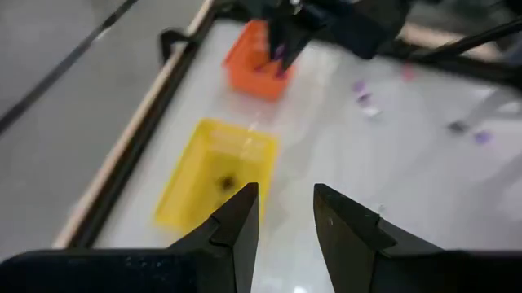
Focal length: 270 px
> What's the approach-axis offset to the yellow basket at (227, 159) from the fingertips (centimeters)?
26.4cm
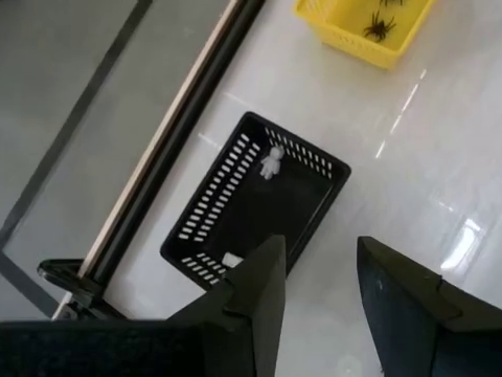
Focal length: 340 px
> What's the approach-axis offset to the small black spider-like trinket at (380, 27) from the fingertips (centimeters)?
28.7cm
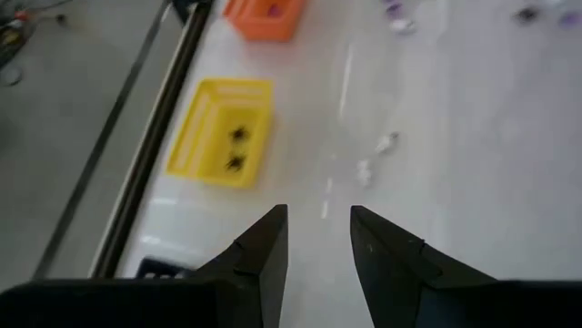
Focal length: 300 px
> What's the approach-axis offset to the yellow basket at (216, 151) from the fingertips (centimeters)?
31.7cm
